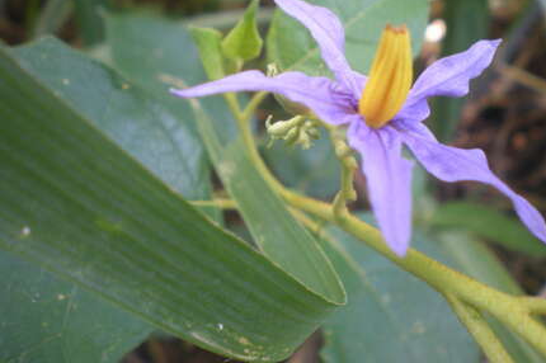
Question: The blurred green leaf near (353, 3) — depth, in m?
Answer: Depth: 0.101 metres.

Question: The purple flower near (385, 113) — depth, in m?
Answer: Depth: 0.075 metres.

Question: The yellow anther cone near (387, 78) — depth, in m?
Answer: Depth: 0.074 metres.

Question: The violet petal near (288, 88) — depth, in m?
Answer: Depth: 0.072 metres.

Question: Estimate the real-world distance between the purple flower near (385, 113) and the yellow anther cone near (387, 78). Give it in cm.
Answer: ~0.3 centimetres

